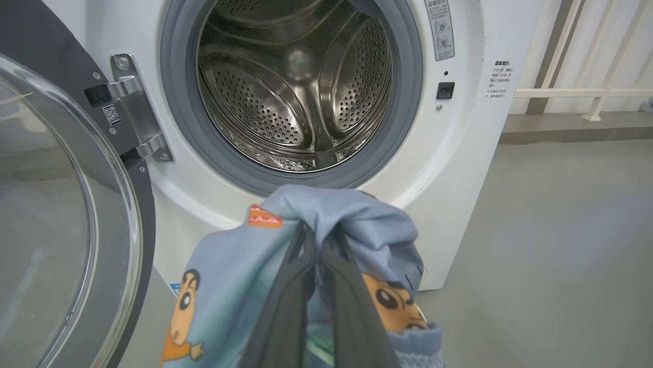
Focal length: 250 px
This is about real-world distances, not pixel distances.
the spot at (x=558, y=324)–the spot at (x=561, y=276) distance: 152 millimetres.
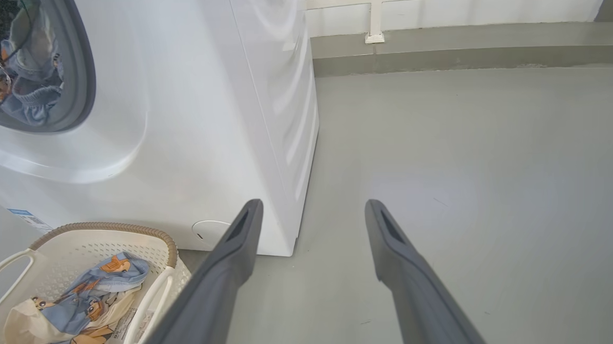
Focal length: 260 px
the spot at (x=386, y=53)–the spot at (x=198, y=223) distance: 842 millimetres.
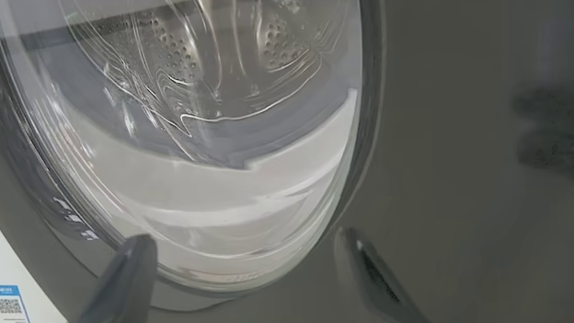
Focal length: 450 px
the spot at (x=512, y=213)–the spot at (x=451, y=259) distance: 25 millimetres.
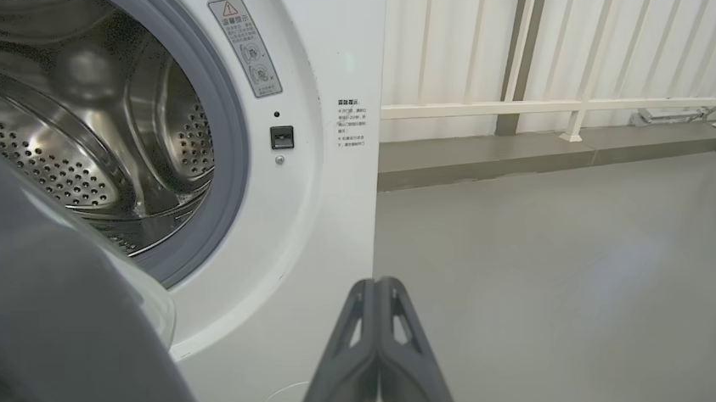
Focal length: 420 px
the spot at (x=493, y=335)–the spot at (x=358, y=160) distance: 554 millimetres.
